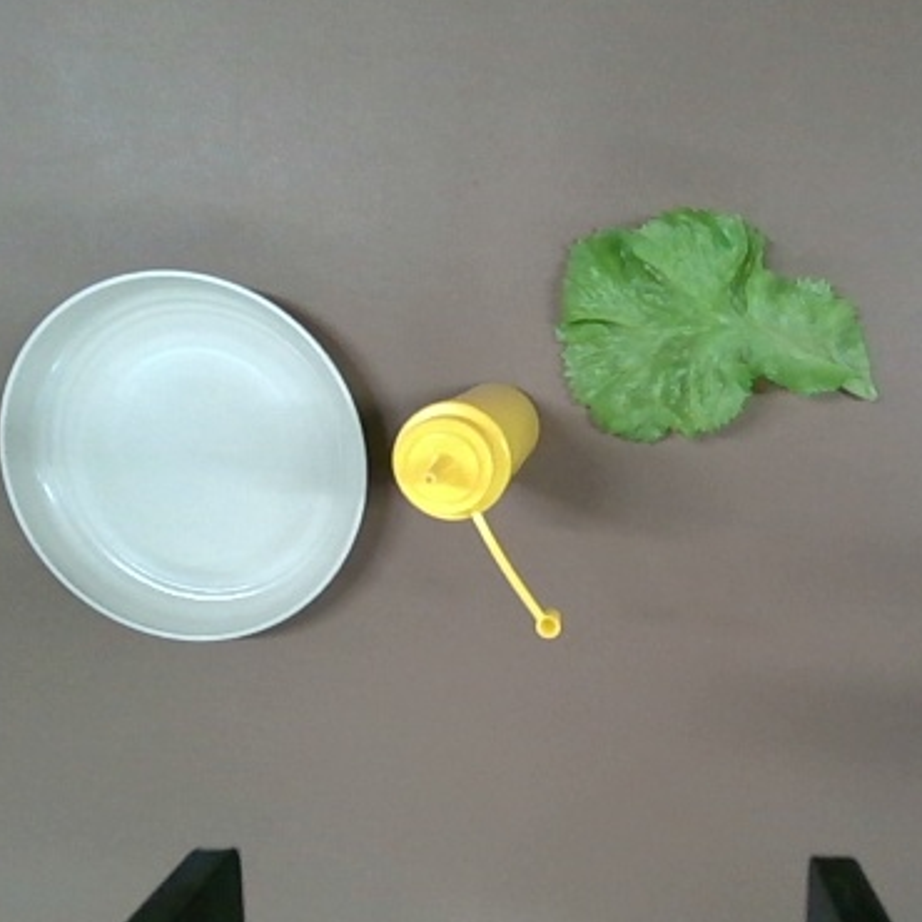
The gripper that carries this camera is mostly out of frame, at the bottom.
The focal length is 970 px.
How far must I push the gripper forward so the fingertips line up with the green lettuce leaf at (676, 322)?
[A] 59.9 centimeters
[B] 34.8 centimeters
B
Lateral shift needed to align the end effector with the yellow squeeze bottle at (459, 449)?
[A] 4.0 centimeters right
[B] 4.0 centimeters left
B
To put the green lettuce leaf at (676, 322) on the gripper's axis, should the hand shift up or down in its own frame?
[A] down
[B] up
B
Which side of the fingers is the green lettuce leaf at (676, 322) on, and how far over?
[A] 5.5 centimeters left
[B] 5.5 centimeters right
B
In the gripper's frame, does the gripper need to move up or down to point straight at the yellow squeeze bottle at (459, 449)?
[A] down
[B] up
B
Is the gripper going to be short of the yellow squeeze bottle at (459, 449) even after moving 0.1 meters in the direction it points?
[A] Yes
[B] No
A
